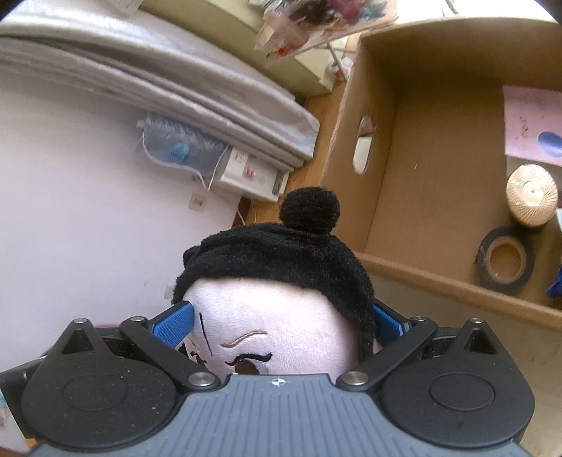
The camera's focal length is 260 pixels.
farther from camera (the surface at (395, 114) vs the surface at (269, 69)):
surface at (269, 69)
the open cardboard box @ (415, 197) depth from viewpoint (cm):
27.8
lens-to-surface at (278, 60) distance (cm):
76.8
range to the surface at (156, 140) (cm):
89.4
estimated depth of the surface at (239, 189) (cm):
117.7
